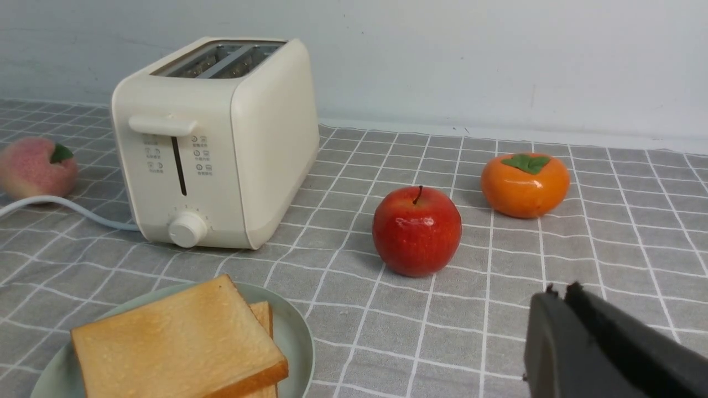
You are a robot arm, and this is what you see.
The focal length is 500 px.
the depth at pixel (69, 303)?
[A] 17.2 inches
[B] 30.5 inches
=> A
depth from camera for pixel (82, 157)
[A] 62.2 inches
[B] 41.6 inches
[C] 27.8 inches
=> C
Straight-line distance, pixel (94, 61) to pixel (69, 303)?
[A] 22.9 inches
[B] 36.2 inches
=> A
